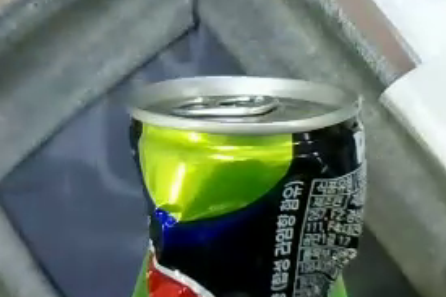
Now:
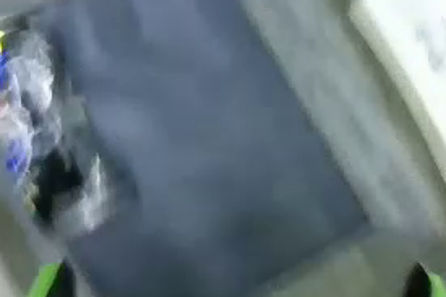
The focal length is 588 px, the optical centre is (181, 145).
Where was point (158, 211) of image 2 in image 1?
out of view
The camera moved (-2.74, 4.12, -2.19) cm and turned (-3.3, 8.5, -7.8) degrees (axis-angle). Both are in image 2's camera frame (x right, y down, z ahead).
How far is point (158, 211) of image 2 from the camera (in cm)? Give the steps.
Match in image 1: out of view, so can't triangulate
Depth by eye ≈ 34.5 cm
